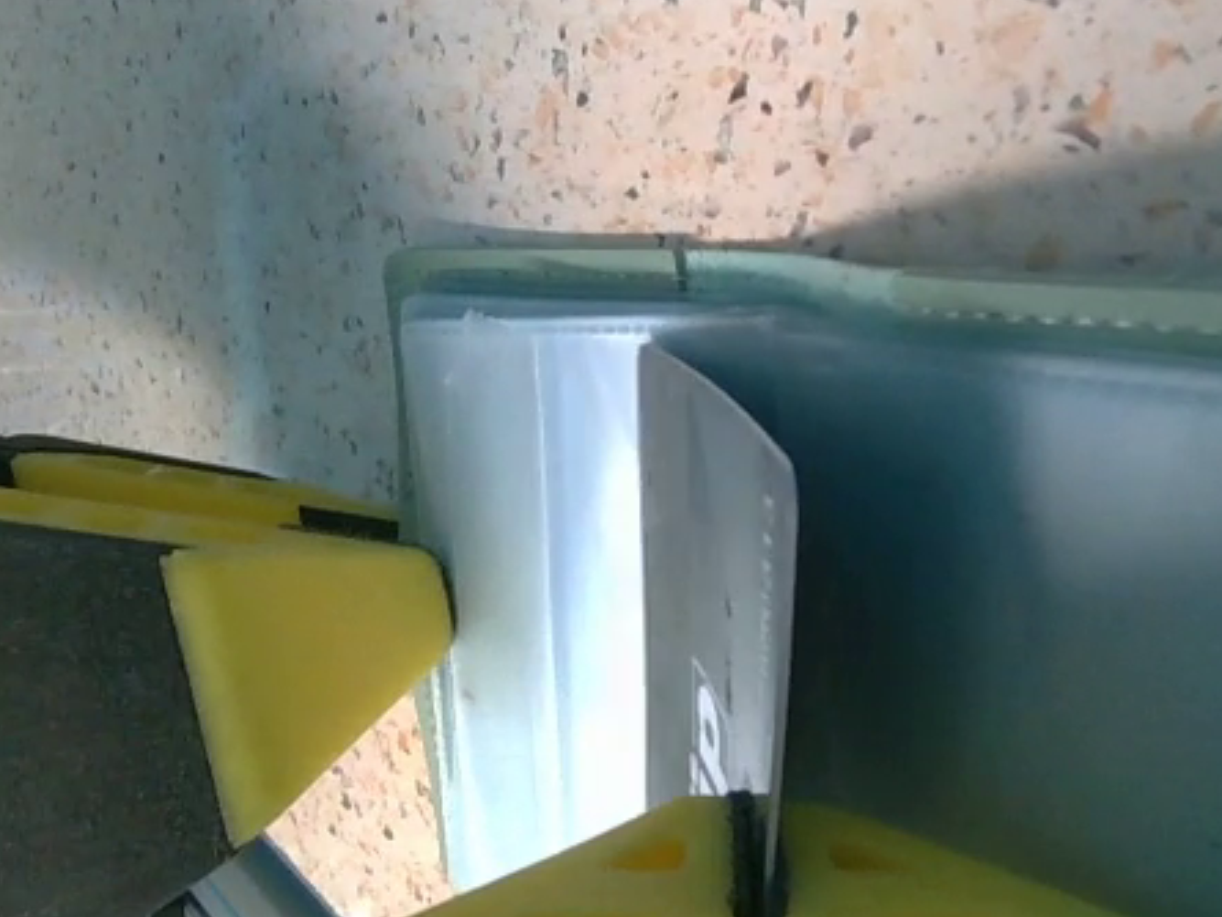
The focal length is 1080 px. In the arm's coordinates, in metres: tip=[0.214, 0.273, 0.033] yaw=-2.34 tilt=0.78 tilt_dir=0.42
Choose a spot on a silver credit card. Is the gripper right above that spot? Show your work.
Silver credit card: pixel (718, 555)
Spot straight below the gripper: (906, 763)
Gap right in the image ≈ -0.019 m
Gap up in the image ≈ 0.019 m
Image right, in the arm's axes = (cos(yaw), sin(yaw)) = (cos(-2.34), sin(-2.34)) = (-0.696, -0.718)
Image up, in the arm's axes = (-sin(yaw), cos(yaw)) = (0.718, -0.696)
Move = gap right · image right + gap up · image up = -0.019 · (-0.696, -0.718) + 0.019 · (0.718, -0.696) = (0.027, 0.000) m
Target = tip + move = (0.214, 0.273) + (0.027, 0.000) = (0.241, 0.273) m
Length of the move = √(0.027² + 0.000²) = 0.027 m
Lined up (within 0.02 m)? 0.027 ≥ 0.02, so no
